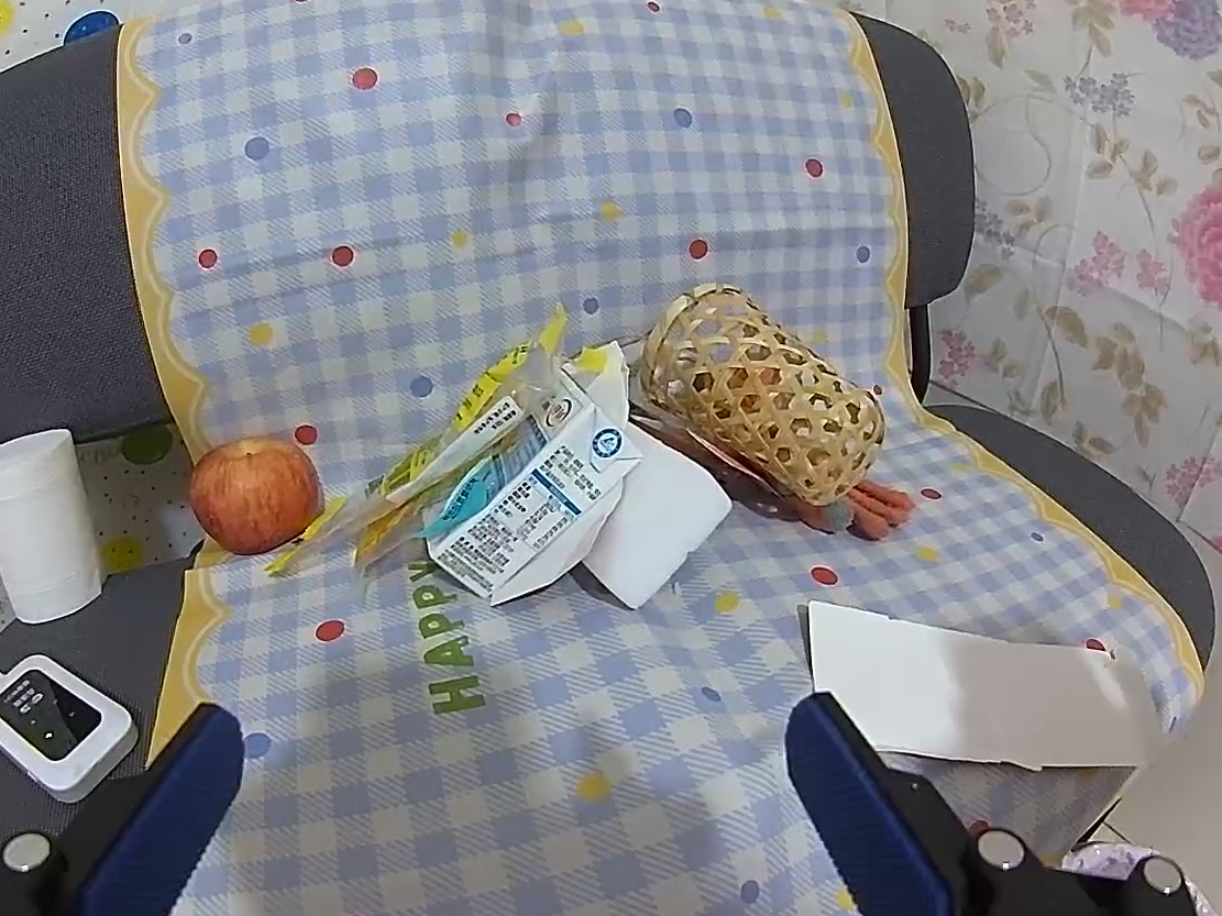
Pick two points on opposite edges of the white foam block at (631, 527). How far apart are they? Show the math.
Real span ≈ 7.2 cm
Edge pixels: (593, 575), (687, 459)
Span in pixels = √((687 − 593)² + (575 − 459)²) = 149 px
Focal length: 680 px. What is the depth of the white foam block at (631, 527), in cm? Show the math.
Depth = focal length × real span / span in pixels = 680 × 7.2 / 149 = 32.9 cm
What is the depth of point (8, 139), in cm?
29.3
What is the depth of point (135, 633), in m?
0.35
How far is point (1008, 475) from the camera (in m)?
0.42
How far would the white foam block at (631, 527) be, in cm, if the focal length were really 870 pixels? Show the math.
Depth = focal length × real span / span in pixels = 870 × 7.2 / 149 = 42.0 cm
